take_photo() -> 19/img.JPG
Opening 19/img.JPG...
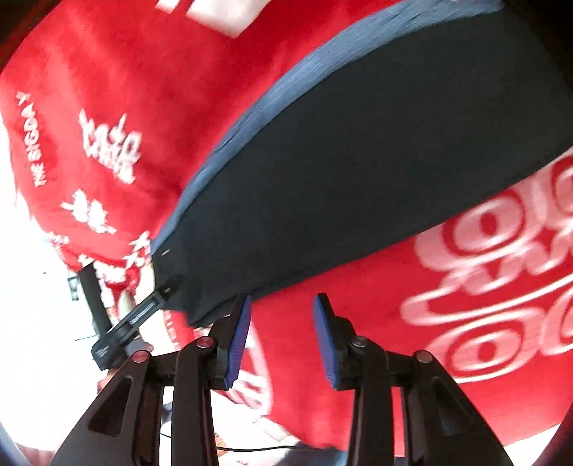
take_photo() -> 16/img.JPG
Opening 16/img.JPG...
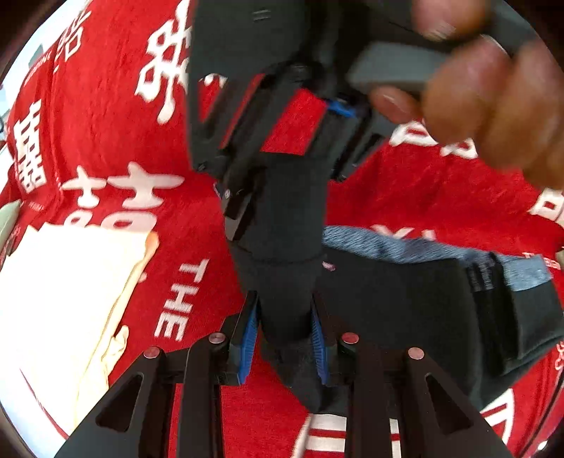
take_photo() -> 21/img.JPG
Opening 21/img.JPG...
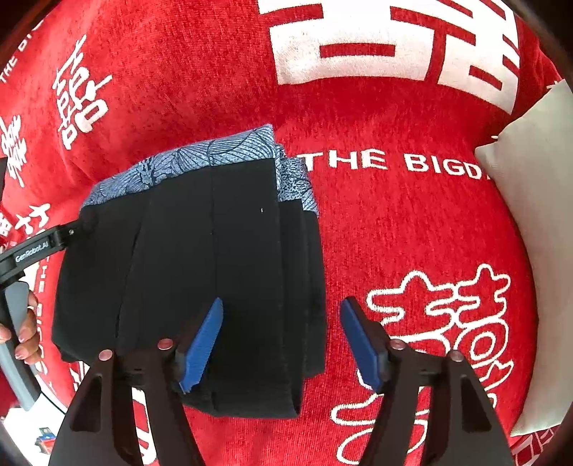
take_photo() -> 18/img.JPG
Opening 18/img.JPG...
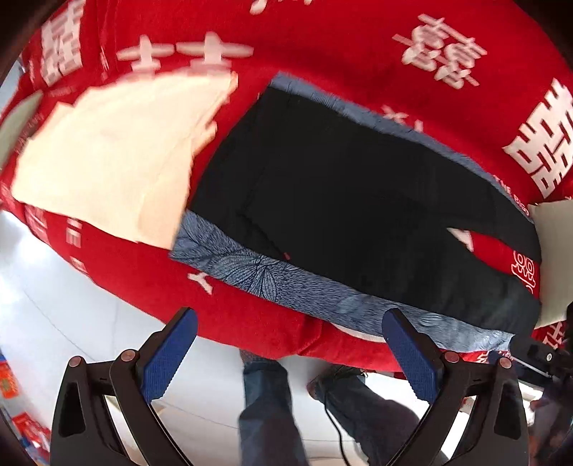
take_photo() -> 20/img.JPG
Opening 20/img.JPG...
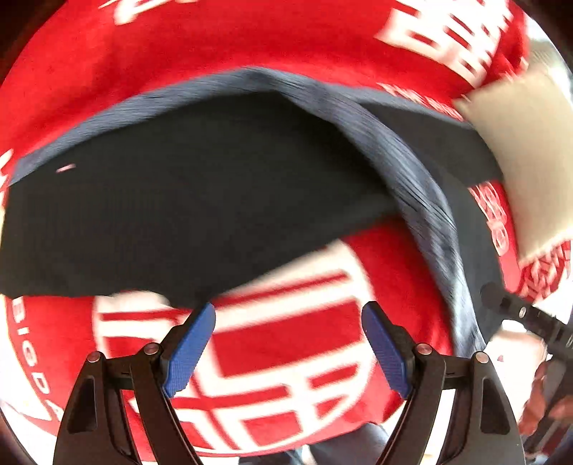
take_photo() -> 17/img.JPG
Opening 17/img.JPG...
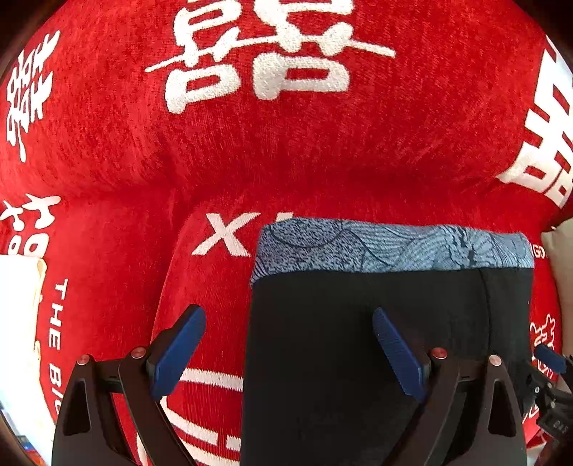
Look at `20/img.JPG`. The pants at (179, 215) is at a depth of 6 inches.
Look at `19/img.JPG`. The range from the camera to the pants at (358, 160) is 5 inches.
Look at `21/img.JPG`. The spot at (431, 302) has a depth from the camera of 6 inches.
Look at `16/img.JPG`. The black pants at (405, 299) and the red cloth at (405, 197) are 6 inches apart.
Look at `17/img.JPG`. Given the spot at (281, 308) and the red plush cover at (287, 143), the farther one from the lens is the red plush cover at (287, 143).
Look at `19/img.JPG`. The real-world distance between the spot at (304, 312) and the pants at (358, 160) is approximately 5 inches.
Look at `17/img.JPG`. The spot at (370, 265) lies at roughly 5 inches from the camera.
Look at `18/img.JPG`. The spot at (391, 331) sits 4 inches from the camera.
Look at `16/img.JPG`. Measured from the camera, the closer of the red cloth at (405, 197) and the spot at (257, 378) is the spot at (257, 378).
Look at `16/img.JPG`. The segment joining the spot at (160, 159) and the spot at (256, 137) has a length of 12 inches.
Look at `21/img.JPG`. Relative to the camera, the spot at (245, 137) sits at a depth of 5 inches.
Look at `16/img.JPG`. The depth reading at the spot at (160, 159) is 11 inches.
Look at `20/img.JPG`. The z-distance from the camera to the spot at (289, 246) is 7 inches.
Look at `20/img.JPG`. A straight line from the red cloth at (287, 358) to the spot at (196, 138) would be 8 inches long.
